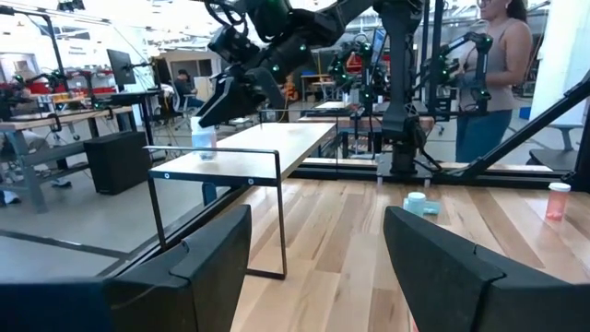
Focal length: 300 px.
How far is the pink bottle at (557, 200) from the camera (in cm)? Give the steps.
Physical size ~ 6.8 cm
Edge pixels: (555, 221), (560, 182)
Apparent size = sqrt((560 - 555)**2 + (221 - 182)**2) = 39 px
Distance = focal length * physical size / apparent size = 300 * 6.8 / 39 = 52.3 cm
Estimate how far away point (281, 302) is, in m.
0.366
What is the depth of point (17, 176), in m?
3.044
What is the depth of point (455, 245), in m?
0.074
